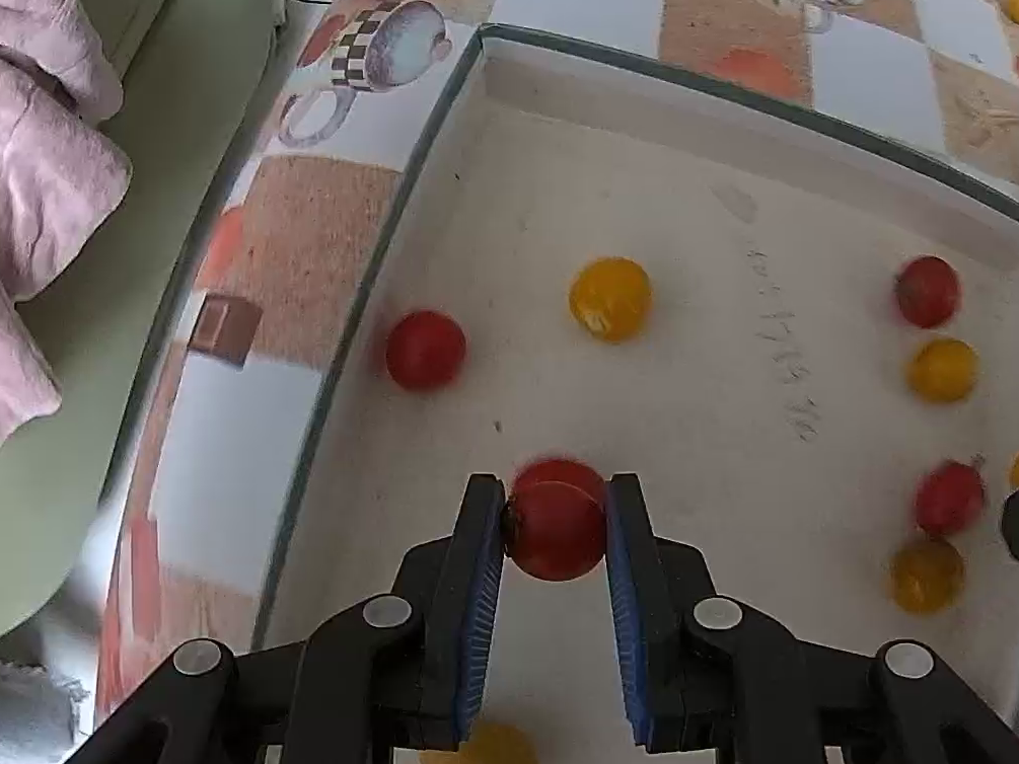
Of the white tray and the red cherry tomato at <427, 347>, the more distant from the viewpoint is the white tray.
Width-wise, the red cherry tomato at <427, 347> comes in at 0.020 m.
